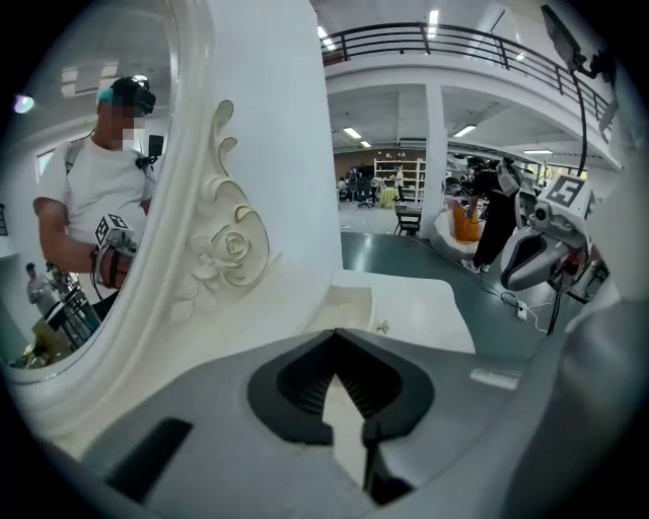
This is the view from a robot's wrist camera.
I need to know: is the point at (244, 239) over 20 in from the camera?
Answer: Nope.
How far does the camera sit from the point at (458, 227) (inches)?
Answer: Roughly 73.2 in.
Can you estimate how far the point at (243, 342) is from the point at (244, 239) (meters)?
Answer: Roughly 0.160 m.
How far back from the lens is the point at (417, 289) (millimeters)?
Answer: Roughly 358 mm.
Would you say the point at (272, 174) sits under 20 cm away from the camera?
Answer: Nope.
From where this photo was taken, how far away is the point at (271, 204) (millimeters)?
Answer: Roughly 308 mm.
